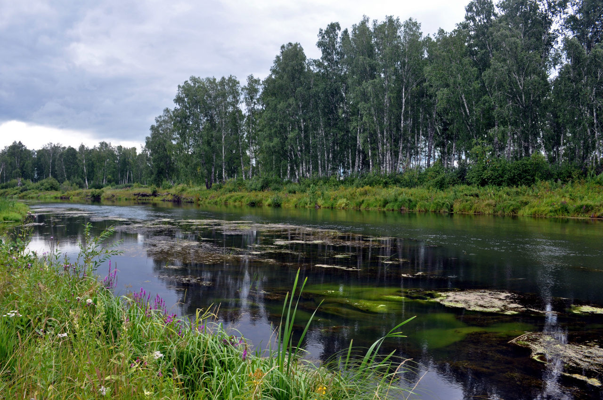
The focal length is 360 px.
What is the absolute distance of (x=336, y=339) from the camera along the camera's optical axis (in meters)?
4.58

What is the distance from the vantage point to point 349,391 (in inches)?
108

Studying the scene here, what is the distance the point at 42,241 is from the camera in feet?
38.1

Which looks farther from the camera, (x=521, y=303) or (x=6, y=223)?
(x=6, y=223)

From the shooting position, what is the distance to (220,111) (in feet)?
149

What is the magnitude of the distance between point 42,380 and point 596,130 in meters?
31.7

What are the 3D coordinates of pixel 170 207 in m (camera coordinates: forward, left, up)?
(33.84, 12.18, -0.72)

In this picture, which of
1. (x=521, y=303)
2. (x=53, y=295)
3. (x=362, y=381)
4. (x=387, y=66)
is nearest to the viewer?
(x=362, y=381)

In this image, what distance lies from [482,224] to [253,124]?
3398cm

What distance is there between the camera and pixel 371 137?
3769cm

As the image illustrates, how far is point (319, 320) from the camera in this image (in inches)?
208

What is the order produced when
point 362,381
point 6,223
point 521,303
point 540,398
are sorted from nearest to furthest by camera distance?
point 362,381
point 540,398
point 521,303
point 6,223

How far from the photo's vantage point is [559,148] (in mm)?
30062

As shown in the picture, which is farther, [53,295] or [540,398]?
[53,295]

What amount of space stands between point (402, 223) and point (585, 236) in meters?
7.36

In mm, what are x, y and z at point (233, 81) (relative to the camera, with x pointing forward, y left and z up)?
(46000, 8558, 15000)

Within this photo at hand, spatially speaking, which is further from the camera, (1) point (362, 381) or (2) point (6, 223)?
(2) point (6, 223)

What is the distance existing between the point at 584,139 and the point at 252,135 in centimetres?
3381

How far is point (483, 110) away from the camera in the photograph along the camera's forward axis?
3023 cm

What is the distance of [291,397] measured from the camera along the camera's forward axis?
244 cm

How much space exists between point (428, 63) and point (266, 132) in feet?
55.6

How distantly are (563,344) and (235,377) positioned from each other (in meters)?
4.07

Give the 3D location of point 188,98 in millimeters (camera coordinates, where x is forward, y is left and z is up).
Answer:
(47875, 14928, 13376)
